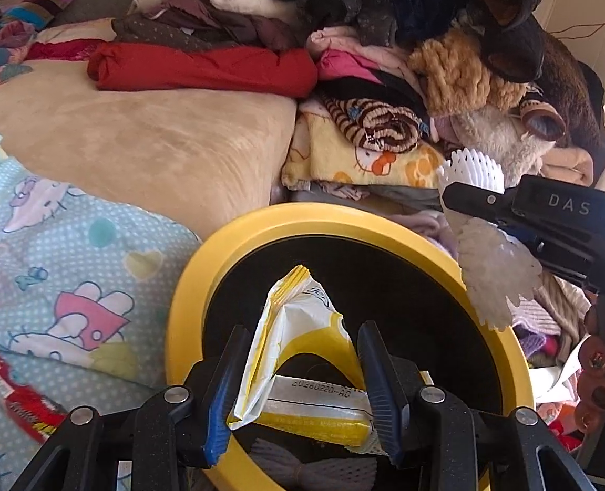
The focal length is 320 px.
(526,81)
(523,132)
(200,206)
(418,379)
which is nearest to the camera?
(418,379)

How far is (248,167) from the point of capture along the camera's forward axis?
17.37 inches

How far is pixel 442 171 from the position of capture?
0.704 ft

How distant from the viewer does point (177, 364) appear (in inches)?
5.32

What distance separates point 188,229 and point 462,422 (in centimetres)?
27.7

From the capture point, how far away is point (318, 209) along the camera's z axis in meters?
0.279

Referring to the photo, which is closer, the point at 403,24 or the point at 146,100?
the point at 146,100

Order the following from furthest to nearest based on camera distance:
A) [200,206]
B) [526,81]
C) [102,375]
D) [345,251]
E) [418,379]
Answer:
1. [526,81]
2. [200,206]
3. [345,251]
4. [102,375]
5. [418,379]

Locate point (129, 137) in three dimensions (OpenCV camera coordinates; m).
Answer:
(-0.236, -0.151, 0.382)

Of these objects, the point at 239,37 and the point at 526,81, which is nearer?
the point at 526,81

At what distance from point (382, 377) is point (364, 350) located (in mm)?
19

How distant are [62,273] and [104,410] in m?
0.102

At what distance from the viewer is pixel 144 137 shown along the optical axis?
15.28 inches

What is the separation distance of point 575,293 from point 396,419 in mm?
728

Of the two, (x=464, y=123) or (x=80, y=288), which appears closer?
(x=80, y=288)

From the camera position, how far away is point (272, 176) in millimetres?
660

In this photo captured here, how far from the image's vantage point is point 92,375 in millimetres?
147

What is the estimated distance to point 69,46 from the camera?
74.4cm

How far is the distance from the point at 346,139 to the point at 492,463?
71.7cm

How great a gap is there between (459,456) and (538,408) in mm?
567

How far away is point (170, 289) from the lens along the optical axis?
0.216m

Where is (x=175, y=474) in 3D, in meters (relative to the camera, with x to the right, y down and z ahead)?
(-0.025, 0.045, 0.048)

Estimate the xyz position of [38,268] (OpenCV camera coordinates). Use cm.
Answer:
(-19.0, 1.4, 17.5)
